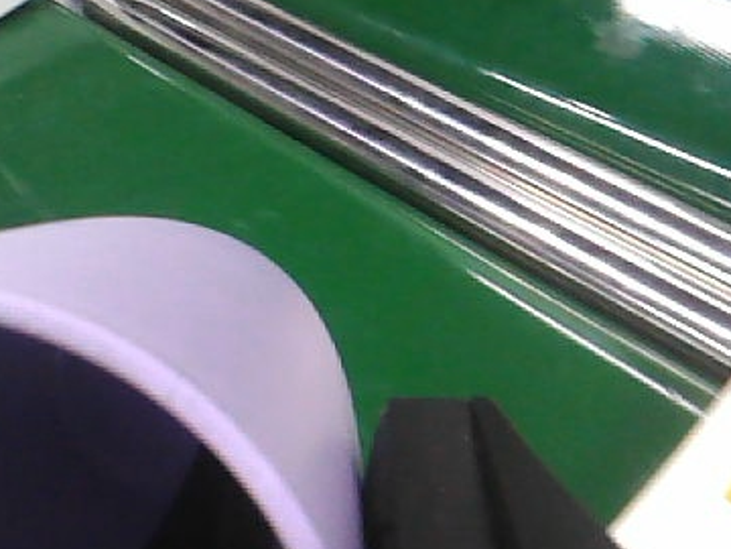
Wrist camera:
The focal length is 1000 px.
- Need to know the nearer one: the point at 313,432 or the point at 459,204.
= point at 313,432
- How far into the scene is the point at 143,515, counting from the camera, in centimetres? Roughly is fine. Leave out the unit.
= 17
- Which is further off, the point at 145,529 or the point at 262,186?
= point at 262,186
